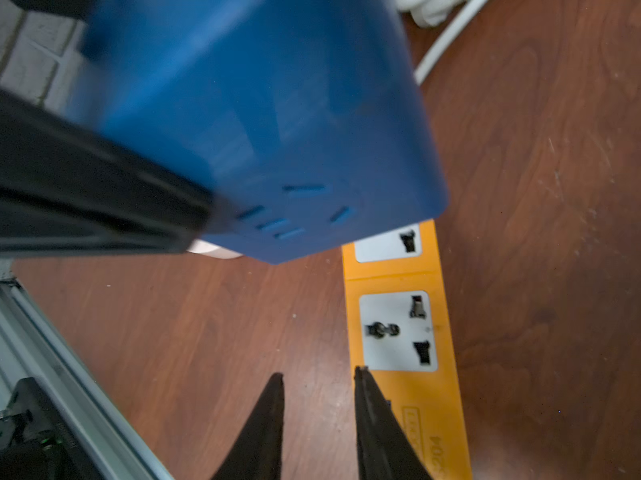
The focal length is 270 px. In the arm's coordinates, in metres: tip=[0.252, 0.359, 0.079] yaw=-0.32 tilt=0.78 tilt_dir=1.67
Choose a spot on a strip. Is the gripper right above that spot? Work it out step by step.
Strip: at (402, 331)
Where the gripper would land: (356, 368)
Gap right in the image ≈ 0.022 m
Gap up in the image ≈ 0.016 m
Image right, in the arm's axes = (cos(yaw), sin(yaw)) = (cos(-0.32), sin(-0.32)) = (0.949, -0.315)
Image up, in the arm's axes = (-sin(yaw), cos(yaw)) = (0.315, 0.949)
Move = gap right × image right + gap up × image up = 0.022 × (0.949, -0.315) + 0.016 × (0.315, 0.949) = (0.026, 0.008) m
Goal = tip + move = (0.252, 0.359) + (0.026, 0.008) = (0.278, 0.367) m
Length of the move = √(0.026² + 0.008²) = 0.027 m
Lined up (within 0.02 m)? 0.027 ≥ 0.02, so no
